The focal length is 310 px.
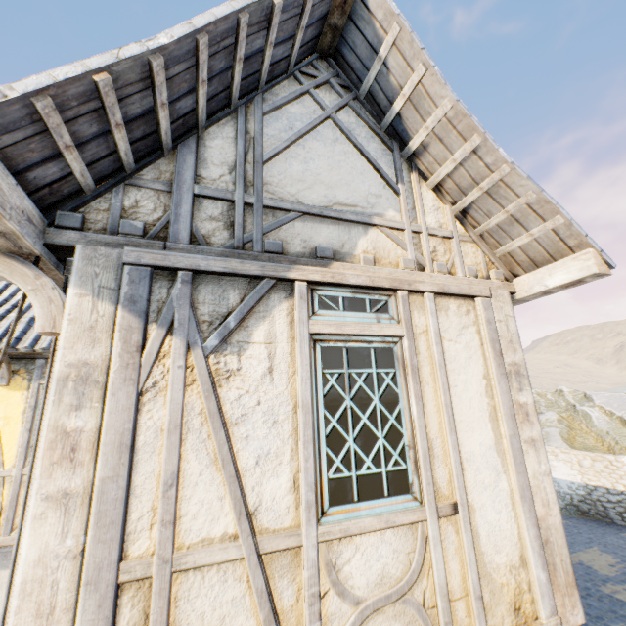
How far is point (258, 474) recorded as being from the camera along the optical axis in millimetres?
2127

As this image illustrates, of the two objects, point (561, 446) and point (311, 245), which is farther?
point (561, 446)

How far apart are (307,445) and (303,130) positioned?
299 cm

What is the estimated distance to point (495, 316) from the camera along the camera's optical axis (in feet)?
10.9

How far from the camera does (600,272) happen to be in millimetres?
2910

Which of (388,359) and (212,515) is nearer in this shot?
(212,515)

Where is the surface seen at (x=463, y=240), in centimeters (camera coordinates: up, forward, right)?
(85, 364, 175)

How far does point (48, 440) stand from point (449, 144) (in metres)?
4.15

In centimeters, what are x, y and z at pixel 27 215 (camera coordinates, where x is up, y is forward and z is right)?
(60, 192, -175)

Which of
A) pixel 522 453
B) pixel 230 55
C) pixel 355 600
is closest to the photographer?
pixel 355 600

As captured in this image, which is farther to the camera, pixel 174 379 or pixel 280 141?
pixel 280 141

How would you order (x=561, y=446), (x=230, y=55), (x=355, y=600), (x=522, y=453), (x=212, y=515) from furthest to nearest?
1. (x=561, y=446)
2. (x=522, y=453)
3. (x=230, y=55)
4. (x=355, y=600)
5. (x=212, y=515)

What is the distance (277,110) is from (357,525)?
3804 millimetres

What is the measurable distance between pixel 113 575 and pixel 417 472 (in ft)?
6.88

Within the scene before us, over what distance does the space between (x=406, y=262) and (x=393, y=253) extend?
0.52ft

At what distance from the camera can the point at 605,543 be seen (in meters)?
12.5

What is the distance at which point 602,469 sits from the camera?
15.0m

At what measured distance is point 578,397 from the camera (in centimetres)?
2403

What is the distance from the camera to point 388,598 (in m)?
2.19

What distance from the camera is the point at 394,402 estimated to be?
8.63ft

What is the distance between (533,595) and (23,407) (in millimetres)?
7318

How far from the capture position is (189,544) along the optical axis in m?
1.89

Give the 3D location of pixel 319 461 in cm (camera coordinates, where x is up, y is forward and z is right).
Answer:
(-108, 229, 5)
